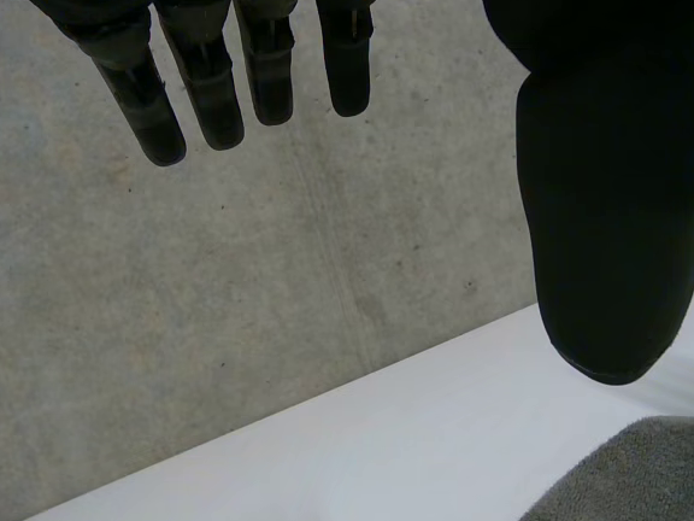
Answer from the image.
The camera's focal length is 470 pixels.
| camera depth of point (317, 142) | 71 centimeters |
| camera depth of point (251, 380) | 71 centimeters |
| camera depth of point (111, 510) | 59 centimeters |
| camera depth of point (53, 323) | 63 centimeters |
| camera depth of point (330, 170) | 72 centimeters |
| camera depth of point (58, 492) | 64 centimeters |
